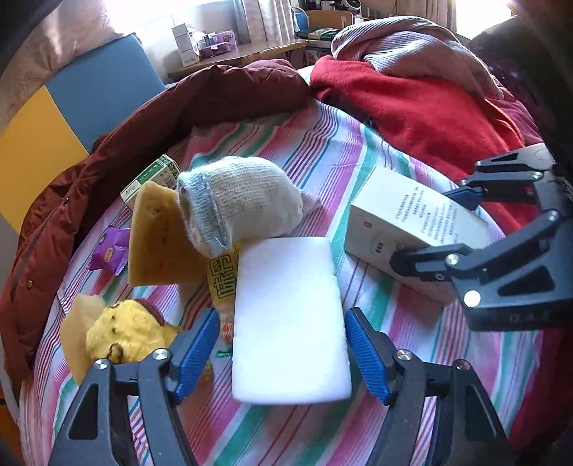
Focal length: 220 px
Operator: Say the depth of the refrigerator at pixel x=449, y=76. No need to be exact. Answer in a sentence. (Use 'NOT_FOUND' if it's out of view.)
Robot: NOT_FOUND
Operator: Measure the spot at pixel x=247, y=240 to the spot at pixel x=413, y=234, straight line. No need to be exact. Tell me briefly.
Robot: 98 millimetres
Operator: What is the distance between the camera and the tan sponge at pixel x=157, y=240? No need to be exact. Tell me briefly. (Use 'NOT_FOUND' if it's out of view.)
Robot: Estimated at 125 millimetres.
Operator: Distance of the white foam block at pixel x=290, y=323 relative to the spot at pixel x=442, y=369? No need to be exact. Tell me briefly. (Use 'NOT_FOUND' if it's out of view.)
Robot: About 76 millimetres apart.
Operator: Kindly provide the distance between the spot at pixel x=406, y=376 and the striped bedsheet at pixel x=358, y=169. No need to be exact. Answer in a sentence. (Use 'NOT_FOUND' if it's out of view.)
Robot: That's roughly 202 millimetres.
